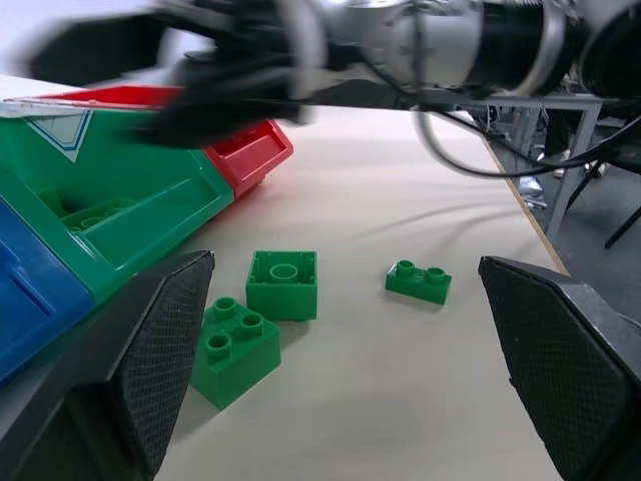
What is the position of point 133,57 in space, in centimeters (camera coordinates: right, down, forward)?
(-8.9, -8.8, 18.7)

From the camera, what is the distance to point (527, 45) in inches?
9.09

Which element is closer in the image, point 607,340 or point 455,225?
point 607,340

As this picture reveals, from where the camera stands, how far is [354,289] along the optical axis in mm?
217

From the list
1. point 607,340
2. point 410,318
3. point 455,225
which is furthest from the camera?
point 455,225

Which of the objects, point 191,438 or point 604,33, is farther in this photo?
point 604,33

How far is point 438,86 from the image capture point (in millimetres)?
257

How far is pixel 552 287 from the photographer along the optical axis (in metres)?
0.075

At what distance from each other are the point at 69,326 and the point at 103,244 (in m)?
0.040

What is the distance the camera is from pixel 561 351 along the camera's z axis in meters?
0.070

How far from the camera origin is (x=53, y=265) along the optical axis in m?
0.148

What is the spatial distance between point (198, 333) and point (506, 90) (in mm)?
255

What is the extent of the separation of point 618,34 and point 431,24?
0.334 feet

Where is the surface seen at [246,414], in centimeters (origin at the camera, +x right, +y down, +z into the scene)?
(-2.7, 6.4, 14.5)

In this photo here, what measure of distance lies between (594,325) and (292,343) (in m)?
0.132

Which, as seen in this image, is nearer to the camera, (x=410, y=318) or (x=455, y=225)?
(x=410, y=318)

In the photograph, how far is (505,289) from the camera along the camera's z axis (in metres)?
0.091

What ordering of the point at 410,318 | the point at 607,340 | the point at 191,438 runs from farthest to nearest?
the point at 410,318 → the point at 191,438 → the point at 607,340

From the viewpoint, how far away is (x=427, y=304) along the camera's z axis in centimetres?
20.7

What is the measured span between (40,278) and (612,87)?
30.7cm

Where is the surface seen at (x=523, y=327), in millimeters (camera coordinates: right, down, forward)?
(43, 18, 82)

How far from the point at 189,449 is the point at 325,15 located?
8.37 inches

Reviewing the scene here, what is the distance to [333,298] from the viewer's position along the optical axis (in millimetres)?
210
